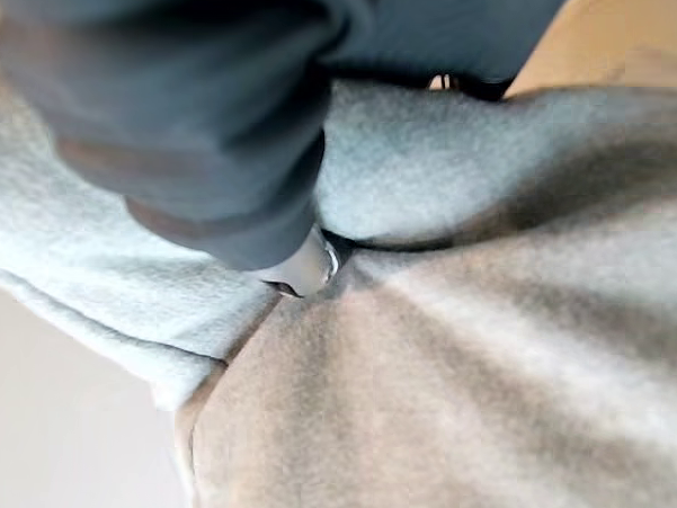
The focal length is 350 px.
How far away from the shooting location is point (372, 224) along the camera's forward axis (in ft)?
0.304

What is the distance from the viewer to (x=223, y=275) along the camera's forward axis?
96 mm

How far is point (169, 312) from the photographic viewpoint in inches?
3.97

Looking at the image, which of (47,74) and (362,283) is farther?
(362,283)

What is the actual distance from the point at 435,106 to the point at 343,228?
0.035m

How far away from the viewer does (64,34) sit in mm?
56

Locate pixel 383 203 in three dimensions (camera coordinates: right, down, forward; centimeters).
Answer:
(1.1, -1.2, 8.7)

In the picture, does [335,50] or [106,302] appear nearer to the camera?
[335,50]

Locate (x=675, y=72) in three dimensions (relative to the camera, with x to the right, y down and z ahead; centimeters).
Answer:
(21.3, -11.5, 23.5)

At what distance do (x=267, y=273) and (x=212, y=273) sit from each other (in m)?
0.015

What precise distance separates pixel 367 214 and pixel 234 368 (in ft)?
0.222

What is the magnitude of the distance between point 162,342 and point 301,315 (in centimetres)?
4.4

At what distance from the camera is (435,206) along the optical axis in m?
0.090

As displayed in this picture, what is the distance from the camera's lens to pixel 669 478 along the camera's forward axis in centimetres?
10.1

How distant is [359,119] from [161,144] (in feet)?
0.143

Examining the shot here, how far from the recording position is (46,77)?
6.2 cm

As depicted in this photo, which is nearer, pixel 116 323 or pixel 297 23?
pixel 297 23

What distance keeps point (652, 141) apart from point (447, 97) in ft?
0.240

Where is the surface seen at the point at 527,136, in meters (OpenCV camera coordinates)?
(0.047, -0.029, 0.093)

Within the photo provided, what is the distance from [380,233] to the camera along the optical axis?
96mm

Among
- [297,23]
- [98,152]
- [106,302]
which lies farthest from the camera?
[106,302]

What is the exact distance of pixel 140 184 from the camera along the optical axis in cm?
7.7

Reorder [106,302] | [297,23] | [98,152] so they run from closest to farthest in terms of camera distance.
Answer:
[297,23] < [98,152] < [106,302]
